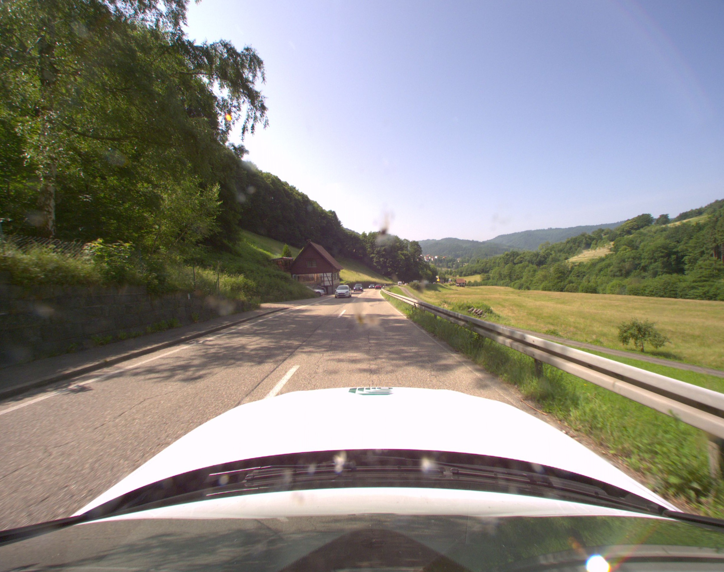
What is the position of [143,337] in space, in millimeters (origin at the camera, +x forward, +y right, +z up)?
(7971, -6593, -1542)

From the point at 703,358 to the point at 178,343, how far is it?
53394 mm

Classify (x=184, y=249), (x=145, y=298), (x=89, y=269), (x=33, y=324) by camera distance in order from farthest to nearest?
(x=184, y=249) > (x=145, y=298) > (x=89, y=269) > (x=33, y=324)

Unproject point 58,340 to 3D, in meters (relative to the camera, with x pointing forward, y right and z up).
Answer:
(5.96, -6.79, -1.22)

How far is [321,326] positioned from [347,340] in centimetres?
279

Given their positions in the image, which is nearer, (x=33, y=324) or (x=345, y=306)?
(x=33, y=324)

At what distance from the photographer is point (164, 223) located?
51.7ft

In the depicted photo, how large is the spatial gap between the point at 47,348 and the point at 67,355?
387 millimetres

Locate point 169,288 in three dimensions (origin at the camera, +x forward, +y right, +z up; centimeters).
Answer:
(954, -694, -14)

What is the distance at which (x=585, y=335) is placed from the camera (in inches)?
1919

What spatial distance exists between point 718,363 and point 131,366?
51066 millimetres

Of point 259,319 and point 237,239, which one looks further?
point 237,239

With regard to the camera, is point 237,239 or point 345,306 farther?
point 237,239

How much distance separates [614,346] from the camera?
3761 centimetres

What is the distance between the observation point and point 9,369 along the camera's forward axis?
5.00 meters

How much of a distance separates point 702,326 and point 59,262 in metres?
74.7

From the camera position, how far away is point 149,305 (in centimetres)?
859

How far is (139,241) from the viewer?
14024mm

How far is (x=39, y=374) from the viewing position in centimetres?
467

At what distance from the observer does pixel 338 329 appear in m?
9.43

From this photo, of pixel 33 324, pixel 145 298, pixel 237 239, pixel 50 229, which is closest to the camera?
pixel 33 324

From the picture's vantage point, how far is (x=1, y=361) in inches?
196

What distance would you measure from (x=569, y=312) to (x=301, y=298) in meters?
68.2
